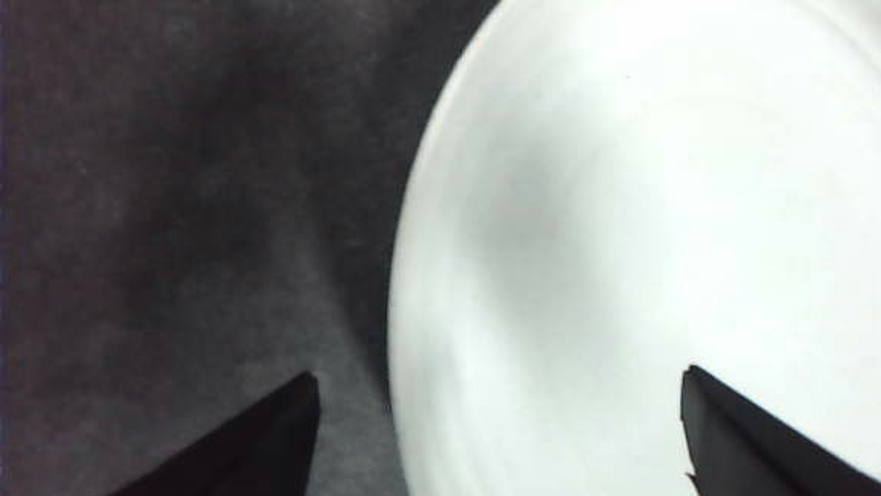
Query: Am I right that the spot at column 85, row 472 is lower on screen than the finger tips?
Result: Yes.
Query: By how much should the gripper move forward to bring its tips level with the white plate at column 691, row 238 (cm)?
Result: The white plate at column 691, row 238: 7.5 cm.
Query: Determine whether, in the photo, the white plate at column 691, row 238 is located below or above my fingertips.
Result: The white plate at column 691, row 238 appears above the fingertips in the photo.
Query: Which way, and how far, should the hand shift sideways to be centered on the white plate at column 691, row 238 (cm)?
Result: 5.1 cm right.
